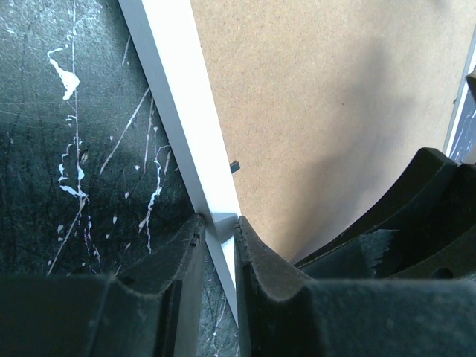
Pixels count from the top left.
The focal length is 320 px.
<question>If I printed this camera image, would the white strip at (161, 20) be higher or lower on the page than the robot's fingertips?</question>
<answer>The white strip at (161, 20) is higher in the camera image.</answer>
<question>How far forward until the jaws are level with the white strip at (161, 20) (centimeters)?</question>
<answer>About 1.6 centimeters along the axis.</answer>
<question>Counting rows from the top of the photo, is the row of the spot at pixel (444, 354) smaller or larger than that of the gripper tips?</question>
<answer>The row number is larger for the spot at pixel (444, 354).</answer>
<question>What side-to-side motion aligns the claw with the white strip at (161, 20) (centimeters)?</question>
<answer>It's 1.6 centimeters to the left.</answer>
